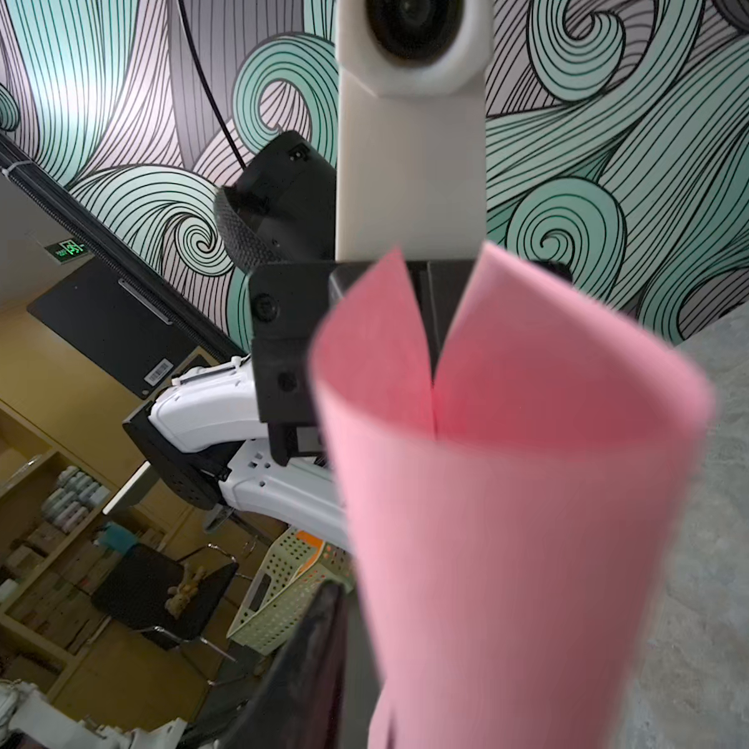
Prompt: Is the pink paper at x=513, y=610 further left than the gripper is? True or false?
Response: False

